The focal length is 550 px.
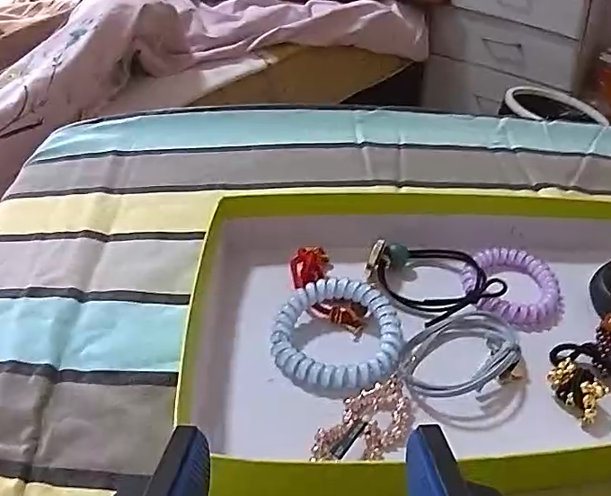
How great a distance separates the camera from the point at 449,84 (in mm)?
1356

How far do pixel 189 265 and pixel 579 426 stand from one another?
20.3 cm

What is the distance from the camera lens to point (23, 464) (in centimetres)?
18.1

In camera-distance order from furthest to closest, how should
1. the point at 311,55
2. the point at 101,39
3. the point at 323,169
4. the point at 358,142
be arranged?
the point at 311,55 > the point at 101,39 > the point at 358,142 > the point at 323,169

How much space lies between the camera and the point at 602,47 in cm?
134.9

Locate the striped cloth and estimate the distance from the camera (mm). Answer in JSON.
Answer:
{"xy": [48, 349], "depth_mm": 229}

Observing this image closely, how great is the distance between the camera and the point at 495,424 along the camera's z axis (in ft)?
0.66

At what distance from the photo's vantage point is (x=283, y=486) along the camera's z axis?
0.17 meters

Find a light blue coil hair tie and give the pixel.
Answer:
[337,338]

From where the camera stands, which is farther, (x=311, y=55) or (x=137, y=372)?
(x=311, y=55)

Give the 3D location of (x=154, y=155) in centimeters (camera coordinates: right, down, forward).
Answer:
(-10.8, -6.7, 38.2)

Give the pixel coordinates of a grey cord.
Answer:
(466, 369)

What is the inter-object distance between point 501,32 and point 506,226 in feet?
3.63

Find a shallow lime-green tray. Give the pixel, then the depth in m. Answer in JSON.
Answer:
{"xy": [371, 481], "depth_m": 0.164}

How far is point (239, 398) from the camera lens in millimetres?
214

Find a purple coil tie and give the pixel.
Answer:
(512, 288)

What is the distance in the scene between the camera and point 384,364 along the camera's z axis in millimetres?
218

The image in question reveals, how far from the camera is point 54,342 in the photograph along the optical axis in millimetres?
233

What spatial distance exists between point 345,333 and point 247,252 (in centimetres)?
7.5

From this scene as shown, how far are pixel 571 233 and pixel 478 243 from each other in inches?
2.25

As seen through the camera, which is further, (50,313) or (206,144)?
(206,144)

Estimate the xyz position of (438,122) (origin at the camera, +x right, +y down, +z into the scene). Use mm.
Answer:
(104, -100, 419)
